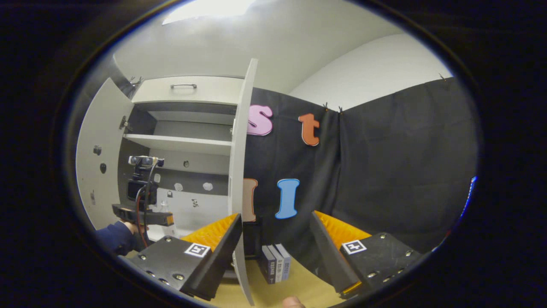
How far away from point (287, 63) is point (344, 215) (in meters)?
1.93

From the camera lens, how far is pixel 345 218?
2.351 feet

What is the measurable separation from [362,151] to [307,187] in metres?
0.44

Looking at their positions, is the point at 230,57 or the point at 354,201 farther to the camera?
the point at 230,57

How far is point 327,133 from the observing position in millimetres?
898

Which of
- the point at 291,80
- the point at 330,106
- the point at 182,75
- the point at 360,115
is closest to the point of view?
the point at 182,75

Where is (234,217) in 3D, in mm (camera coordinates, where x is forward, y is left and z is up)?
(137, 44, -78)

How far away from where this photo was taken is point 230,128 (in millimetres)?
695

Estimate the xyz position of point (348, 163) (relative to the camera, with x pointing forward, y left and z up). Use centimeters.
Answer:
(78.4, -48.1, -4.9)

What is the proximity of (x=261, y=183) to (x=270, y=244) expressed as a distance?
1.640ft

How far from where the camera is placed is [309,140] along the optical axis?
2.861ft

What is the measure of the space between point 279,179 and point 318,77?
154.2 cm

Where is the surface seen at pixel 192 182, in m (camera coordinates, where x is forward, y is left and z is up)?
(0.620, 0.431, -0.156)

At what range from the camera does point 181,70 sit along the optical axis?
123.7 cm

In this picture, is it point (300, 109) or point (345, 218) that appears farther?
point (300, 109)

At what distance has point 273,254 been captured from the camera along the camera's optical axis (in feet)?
1.65

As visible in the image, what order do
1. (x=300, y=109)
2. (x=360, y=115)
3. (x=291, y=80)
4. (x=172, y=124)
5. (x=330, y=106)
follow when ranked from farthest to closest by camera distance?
(x=291, y=80), (x=330, y=106), (x=300, y=109), (x=360, y=115), (x=172, y=124)

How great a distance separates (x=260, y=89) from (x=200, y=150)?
70.5cm

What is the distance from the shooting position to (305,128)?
0.89 m

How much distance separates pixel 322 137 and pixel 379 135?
1.281 feet

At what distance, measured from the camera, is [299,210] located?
0.82 m

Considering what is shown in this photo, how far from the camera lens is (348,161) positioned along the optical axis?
78.4cm

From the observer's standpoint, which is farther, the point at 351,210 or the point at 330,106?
the point at 330,106
